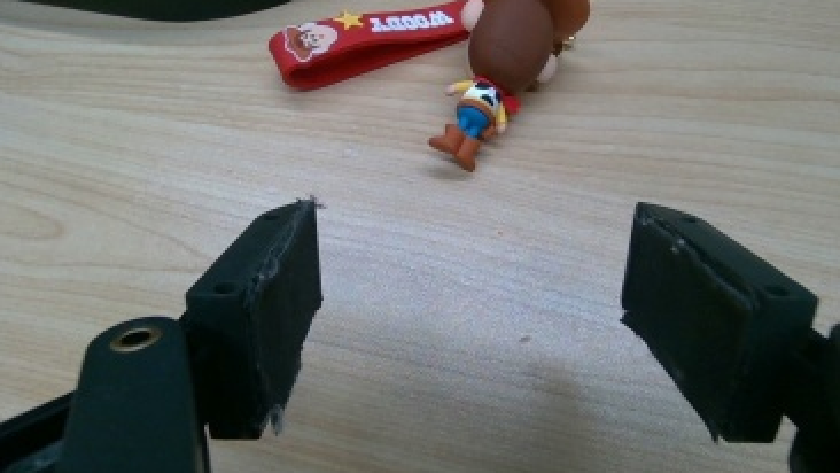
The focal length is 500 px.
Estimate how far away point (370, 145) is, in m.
0.161
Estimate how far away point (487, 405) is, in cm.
11.7
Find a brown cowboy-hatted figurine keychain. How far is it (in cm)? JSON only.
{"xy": [526, 5], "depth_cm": 15.5}
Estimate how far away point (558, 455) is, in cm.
11.1
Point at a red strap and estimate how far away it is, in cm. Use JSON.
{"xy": [324, 51], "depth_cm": 16.4}
